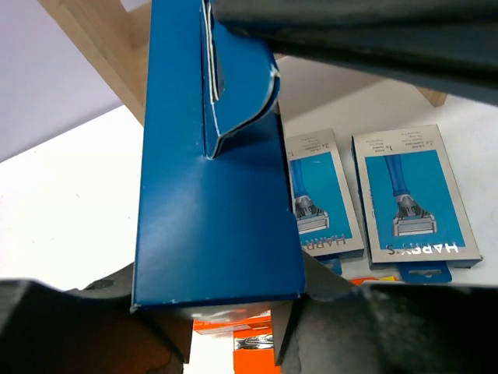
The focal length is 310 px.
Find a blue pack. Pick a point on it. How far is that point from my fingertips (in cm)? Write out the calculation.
Where the fingertips would meet: at (237, 225), depth ≈ 14.9 cm
Blue pack: at (214, 226), depth ≈ 7.4 cm
Forward = object depth - fingertip depth = 7.4 - 14.9 = -7.5 cm
Right of the fingertips ≈ -0.3 cm
Down from the fingertips ≈ -0.8 cm
Total distance = √(forward² + right² + down²) = √((-7.5)² + (-0.3)² + (-0.8)²) = 7.5 cm
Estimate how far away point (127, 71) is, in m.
0.304
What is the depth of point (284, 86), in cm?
56.6
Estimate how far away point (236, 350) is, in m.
0.354
